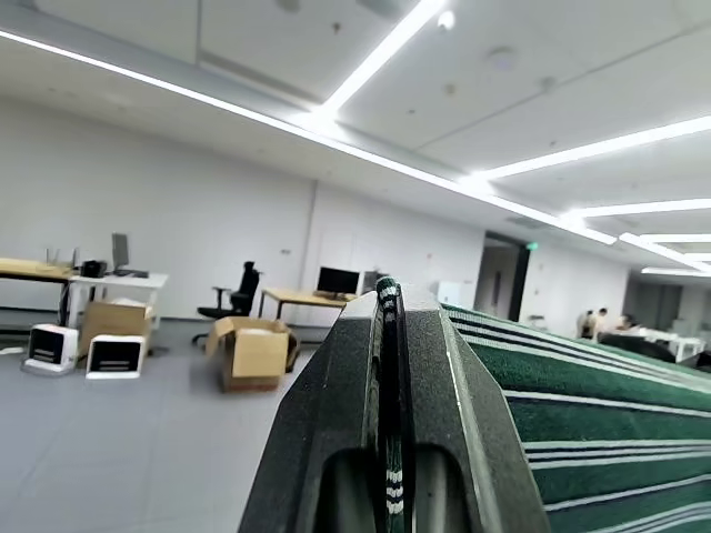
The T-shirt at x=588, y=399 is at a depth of 145 millimeters.
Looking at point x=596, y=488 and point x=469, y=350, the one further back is point x=596, y=488.
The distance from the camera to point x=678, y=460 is 177 millimeters.
